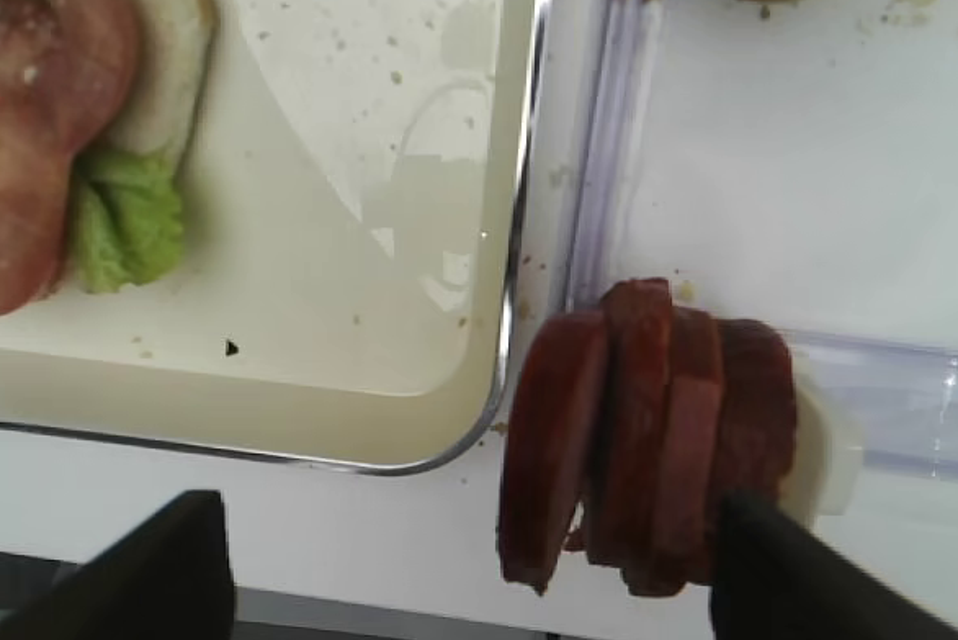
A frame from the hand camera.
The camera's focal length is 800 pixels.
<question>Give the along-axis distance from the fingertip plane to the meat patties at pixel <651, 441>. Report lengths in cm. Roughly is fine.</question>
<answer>3 centimeters</answer>
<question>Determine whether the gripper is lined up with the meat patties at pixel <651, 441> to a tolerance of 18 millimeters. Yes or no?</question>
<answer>no</answer>
